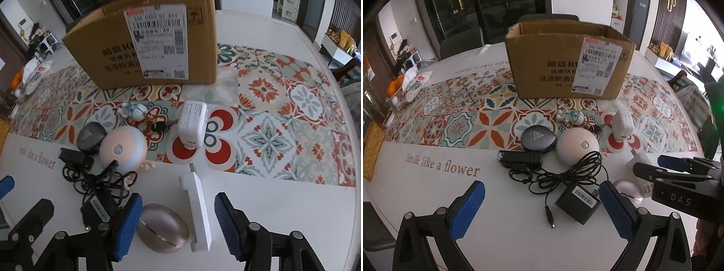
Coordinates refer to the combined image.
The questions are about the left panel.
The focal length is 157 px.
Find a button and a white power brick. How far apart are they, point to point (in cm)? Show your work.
Button: at (117, 149), depth ≈ 18.4 cm
White power brick: at (191, 123), depth ≈ 16.4 cm
Difference across the image ≈ 9.4 cm
Depth difference = 18.4 − 16.4 = 2.0 cm
Distance = √(difference across the image² + depth difference²) = √(9.4² + 2.0²) = 9.6 cm
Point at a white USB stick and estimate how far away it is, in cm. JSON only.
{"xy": [198, 209], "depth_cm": 13.2}
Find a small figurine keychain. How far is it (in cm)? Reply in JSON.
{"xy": [135, 110], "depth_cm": 21.0}
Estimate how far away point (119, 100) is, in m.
0.260
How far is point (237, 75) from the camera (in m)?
0.235
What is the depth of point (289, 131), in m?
0.185
